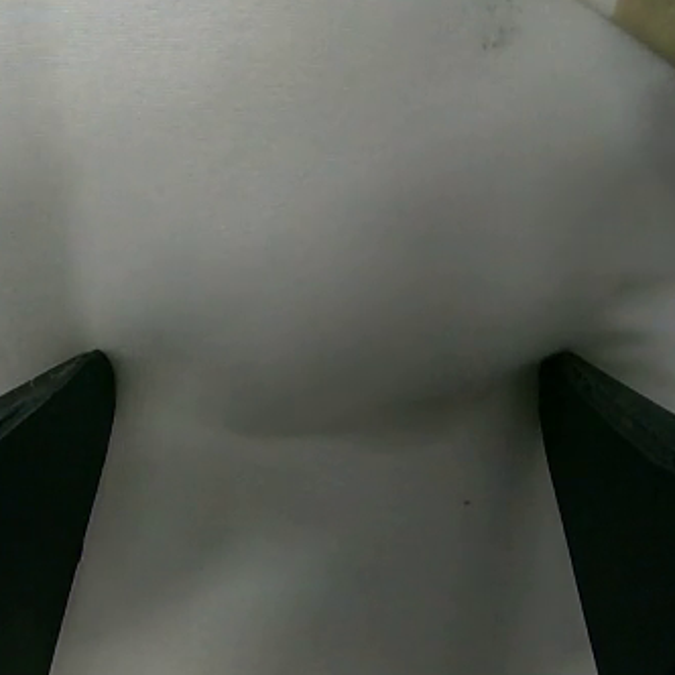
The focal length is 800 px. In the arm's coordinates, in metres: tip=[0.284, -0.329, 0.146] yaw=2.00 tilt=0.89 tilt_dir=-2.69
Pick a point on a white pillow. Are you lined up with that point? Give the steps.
White pillow: pixel (220, 84)
Spot straight below the gripper: (328, 367)
Gap right in the image ≈ -0.016 m
Gap up in the image ≈ 0.047 m
Image right, in the arm's axes = (cos(yaw), sin(yaw)) = (cos(2.00), sin(2.00)) = (-0.416, 0.909)
Image up, in the arm's axes = (-sin(yaw), cos(yaw)) = (-0.909, -0.416)
Move = gap right · image right + gap up · image up = -0.016 · (-0.416, 0.909) + 0.047 · (-0.909, -0.416) = (-0.036, -0.034) m
Goal = tip + move = (0.284, -0.329) + (-0.036, -0.034) = (0.248, -0.363) m
Length of the move = √((-0.036)² + (-0.034)²) = 0.050 m
Lined up (within 0.02 m)? 0.050 ≥ 0.02, so no
